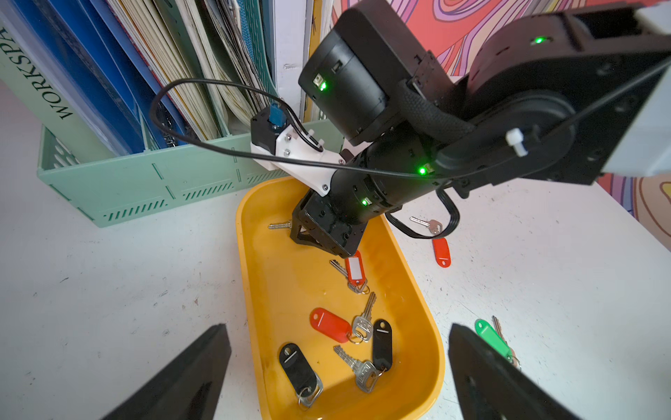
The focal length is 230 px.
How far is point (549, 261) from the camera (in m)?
0.380
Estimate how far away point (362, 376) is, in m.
0.245
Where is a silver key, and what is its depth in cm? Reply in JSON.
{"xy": [367, 375], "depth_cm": 24.6}
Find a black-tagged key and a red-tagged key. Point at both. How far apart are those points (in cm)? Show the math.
Black-tagged key: at (383, 361), depth ≈ 25.4 cm
Red-tagged key: at (327, 322), depth ≈ 26.5 cm
Gap across the image ≈ 7.0 cm
Depth gap = 26.5 - 25.4 = 1.1 cm
Straight-line distance = √(gap across the image² + depth gap²) = √(7.0² + 1.1²) = 7.1 cm
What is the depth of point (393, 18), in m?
0.135
